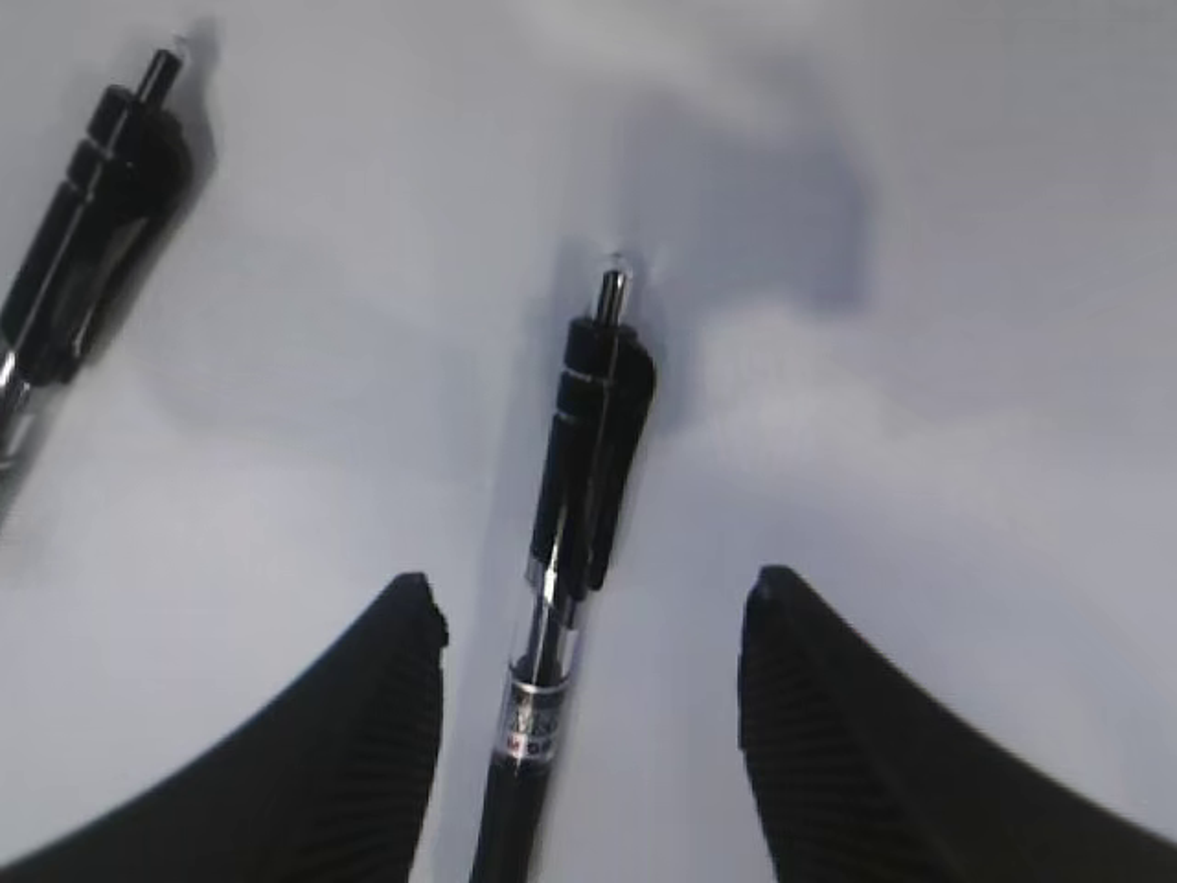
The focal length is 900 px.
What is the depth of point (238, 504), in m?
0.165
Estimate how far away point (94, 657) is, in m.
0.175
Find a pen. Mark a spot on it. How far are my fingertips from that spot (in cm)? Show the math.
Where the fingertips would meet: at (583, 596), depth ≈ 12.1 cm
Pen: at (607, 381), depth ≈ 14.8 cm
Ahead = object depth − fingertip depth = 14.8 − 12.1 = 2.7 cm
Right of the fingertips ≈ 0.4 cm
Down from the fingertips ≈ -3.0 cm
Straight-line distance = √(ahead² + right² + down²) = √(2.7² + 0.4² + (-3.0)²) = 4.1 cm
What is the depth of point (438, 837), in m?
0.186
